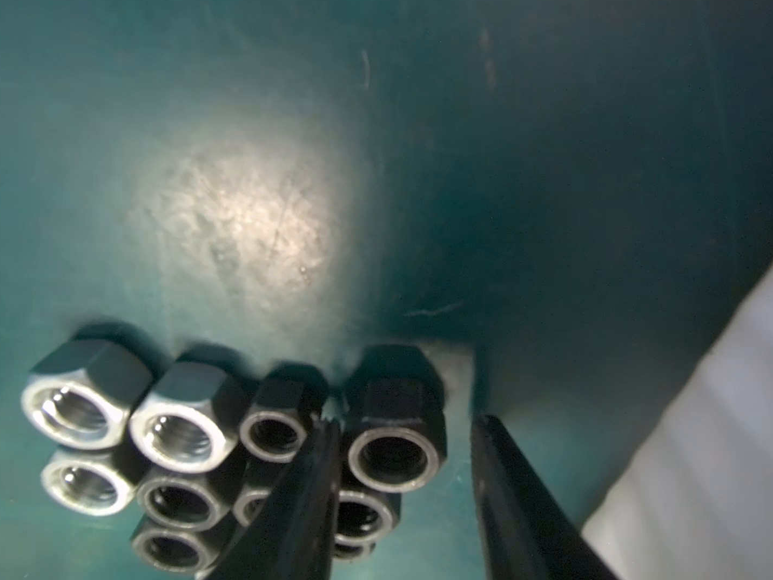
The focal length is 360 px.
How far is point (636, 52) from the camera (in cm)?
6.3
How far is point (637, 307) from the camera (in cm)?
8.3
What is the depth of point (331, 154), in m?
0.071
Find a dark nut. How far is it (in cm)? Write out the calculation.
Pixel: (87, 385)
Opposite edges: (58, 442), (108, 341)
Size in the image = √((108 − 58)² + (442 − 341)²) = 113 px
Physical size ≈ 2.7 cm
Depth = focal length × physical size / size in the image = 360 × 2.7 / 113 = 8.6 cm
